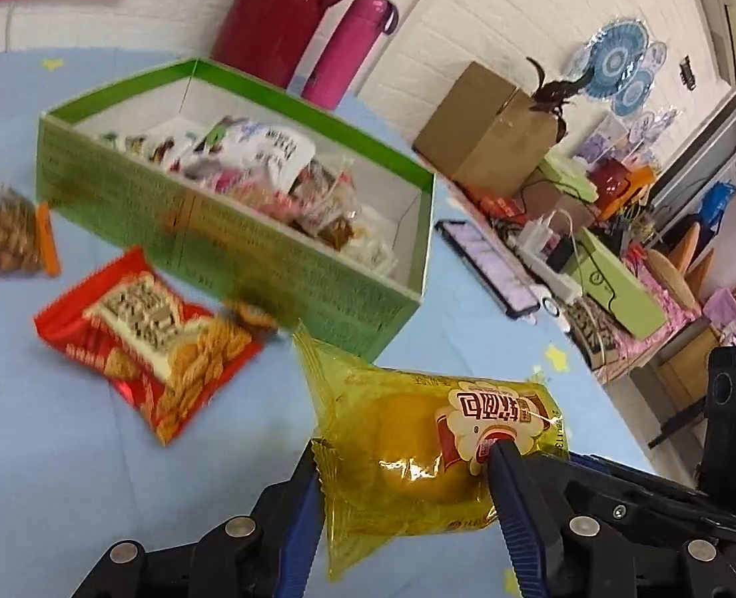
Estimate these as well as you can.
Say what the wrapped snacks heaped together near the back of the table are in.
They are in an open green box with a white inside.
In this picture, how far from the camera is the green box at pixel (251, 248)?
23.3 cm
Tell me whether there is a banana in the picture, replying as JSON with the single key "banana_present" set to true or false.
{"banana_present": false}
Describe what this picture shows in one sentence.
A black and blue gripper holds a yellow snack packet over a table with a light blue cloth, where an open box of wrapped snacks and other items are also laid out.
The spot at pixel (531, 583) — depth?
6.2 cm
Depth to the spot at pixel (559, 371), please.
41.8 cm
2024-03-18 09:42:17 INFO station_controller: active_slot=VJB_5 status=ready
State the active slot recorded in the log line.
The active slot is VJB_5.
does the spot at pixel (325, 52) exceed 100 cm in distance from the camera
no
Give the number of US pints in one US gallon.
8 pints
